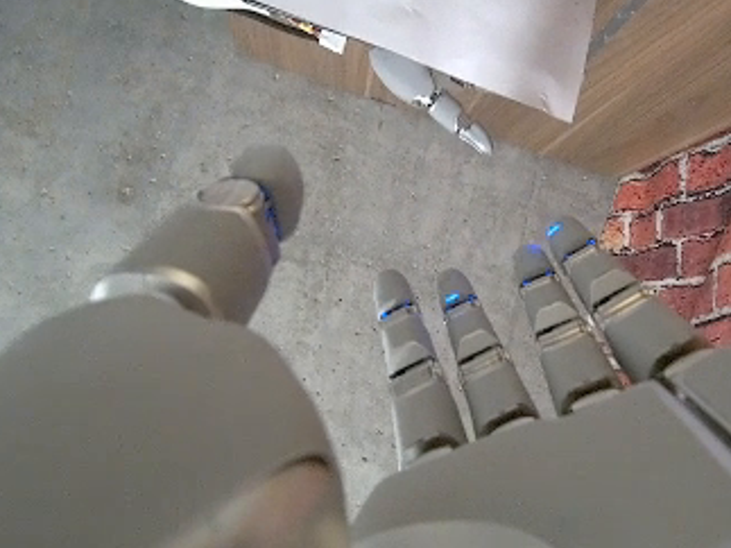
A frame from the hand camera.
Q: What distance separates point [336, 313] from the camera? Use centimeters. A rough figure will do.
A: 86 centimeters
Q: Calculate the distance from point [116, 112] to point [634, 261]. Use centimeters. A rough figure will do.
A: 91 centimeters
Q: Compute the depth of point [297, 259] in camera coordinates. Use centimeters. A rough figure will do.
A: 86 centimeters
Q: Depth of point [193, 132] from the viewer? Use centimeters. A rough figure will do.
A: 94 centimeters
